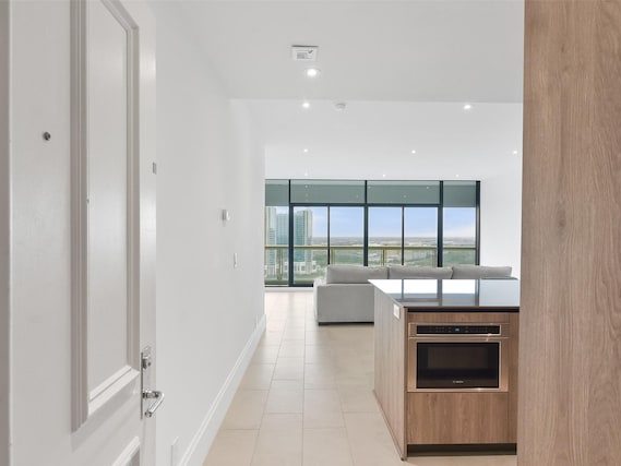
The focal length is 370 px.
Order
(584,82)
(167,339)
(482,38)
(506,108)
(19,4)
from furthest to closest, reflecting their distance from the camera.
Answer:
(506,108) > (482,38) > (167,339) > (584,82) > (19,4)

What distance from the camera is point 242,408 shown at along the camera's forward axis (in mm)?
2912

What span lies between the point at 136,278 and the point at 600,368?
1.09m

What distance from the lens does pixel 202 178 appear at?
2.27 m

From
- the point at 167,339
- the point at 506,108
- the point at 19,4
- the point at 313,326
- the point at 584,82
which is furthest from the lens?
the point at 313,326

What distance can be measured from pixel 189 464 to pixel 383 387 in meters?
1.47

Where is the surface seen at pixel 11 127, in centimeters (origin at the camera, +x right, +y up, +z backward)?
(-43, 15, -54)

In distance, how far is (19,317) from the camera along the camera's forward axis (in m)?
0.56

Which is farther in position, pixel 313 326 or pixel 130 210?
pixel 313 326

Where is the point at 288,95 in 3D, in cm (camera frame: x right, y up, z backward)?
(-17, 109, -297)

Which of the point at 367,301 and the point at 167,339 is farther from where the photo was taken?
the point at 367,301

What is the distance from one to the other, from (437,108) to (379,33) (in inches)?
91.4

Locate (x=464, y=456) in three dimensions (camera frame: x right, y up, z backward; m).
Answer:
(0.96, -1.39, -2.32)

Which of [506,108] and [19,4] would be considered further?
[506,108]

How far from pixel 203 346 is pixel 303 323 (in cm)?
363

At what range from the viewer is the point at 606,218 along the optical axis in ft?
2.57

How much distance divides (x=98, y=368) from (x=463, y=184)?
10160 mm

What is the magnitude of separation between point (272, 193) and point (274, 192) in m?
0.06

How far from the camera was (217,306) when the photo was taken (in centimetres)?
268

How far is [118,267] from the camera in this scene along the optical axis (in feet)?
2.86

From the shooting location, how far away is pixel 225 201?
9.64ft

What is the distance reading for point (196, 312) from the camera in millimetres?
2192

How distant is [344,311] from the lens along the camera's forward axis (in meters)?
5.66
